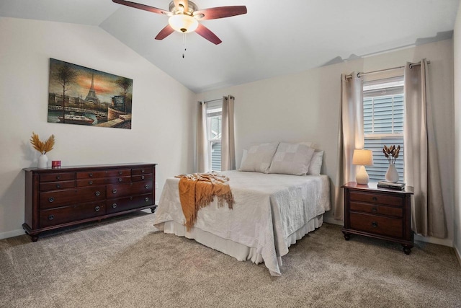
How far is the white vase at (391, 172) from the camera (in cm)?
261.7
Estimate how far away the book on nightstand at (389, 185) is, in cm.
252.7
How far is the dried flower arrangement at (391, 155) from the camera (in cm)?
267.4
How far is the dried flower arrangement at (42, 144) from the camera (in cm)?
292.4
